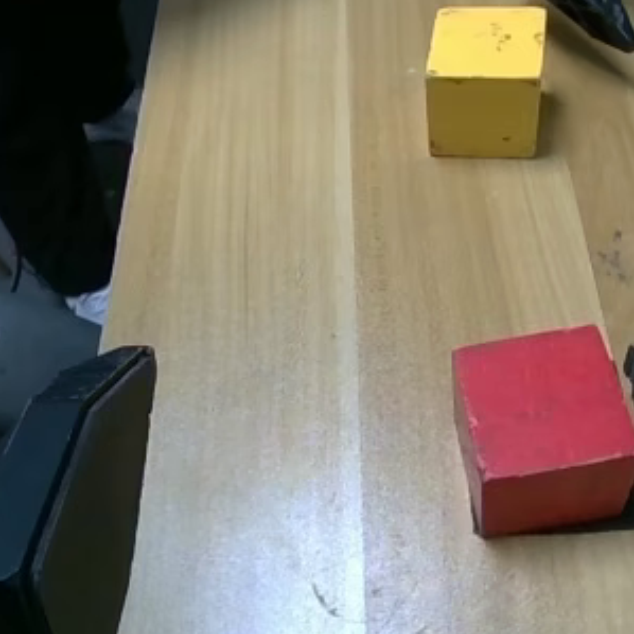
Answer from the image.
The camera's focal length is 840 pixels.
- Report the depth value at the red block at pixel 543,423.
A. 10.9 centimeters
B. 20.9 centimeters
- B
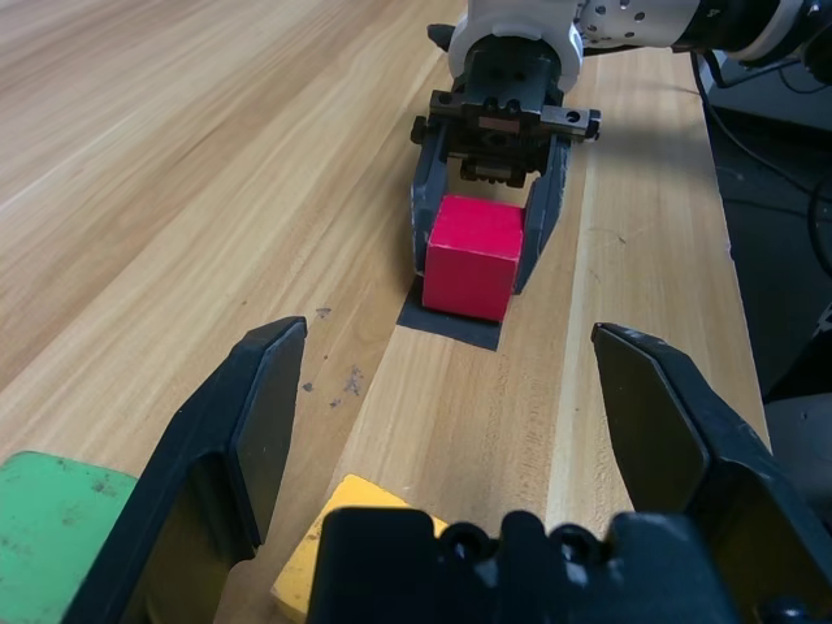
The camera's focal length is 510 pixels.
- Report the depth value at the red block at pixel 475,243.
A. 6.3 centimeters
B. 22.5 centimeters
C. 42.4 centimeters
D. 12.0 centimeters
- B
